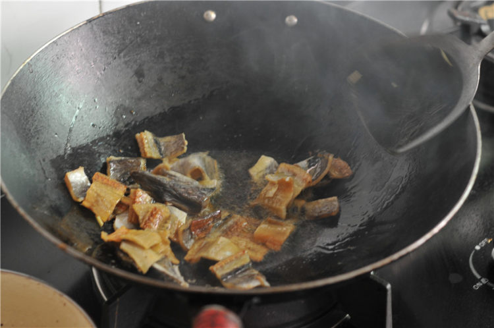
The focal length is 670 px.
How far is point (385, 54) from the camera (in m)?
0.494
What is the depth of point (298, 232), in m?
0.477
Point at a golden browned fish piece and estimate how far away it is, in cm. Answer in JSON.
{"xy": [103, 196], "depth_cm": 46.2}
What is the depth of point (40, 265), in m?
0.475
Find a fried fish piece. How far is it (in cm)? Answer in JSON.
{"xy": [175, 190], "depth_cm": 47.7}
